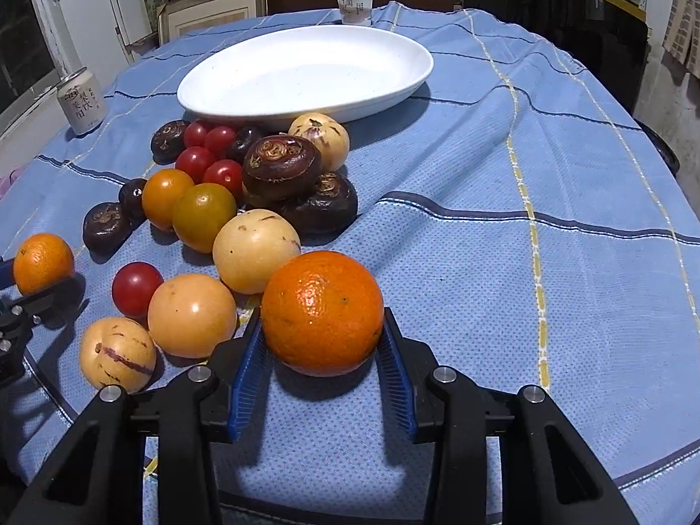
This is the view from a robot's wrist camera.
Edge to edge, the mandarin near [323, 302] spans 0.043 metres.
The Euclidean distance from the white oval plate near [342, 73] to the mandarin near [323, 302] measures 0.281 metres.
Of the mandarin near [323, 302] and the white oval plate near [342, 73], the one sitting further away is the white oval plate.
